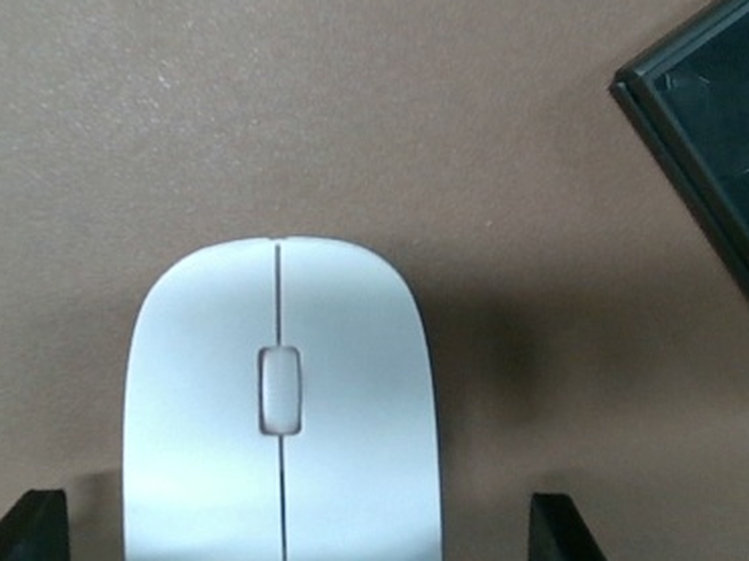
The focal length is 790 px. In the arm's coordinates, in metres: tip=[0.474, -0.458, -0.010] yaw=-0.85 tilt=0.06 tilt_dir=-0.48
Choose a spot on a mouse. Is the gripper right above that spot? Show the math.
Mouse: at (279, 469)
Spot straight below the gripper: (300, 512)
Gap right in the image ≈ -0.003 m
Gap up in the image ≈ 0.016 m
Image right, in the arm's axes = (cos(yaw), sin(yaw)) = (cos(-0.85), sin(-0.85)) = (0.660, -0.751)
Image up, in the arm's axes = (-sin(yaw), cos(yaw)) = (0.751, 0.660)
Move = gap right × image right + gap up × image up = -0.003 × (0.660, -0.751) + 0.016 × (0.751, 0.660) = (0.010, 0.013) m
New position = tip + move = (0.474, -0.458) + (0.010, 0.013) = (0.484, -0.445) m
Length of the move = √(0.010² + 0.013²) = 0.016 m
Lined up (within 0.02 m)? 0.016 < 0.02, so yes
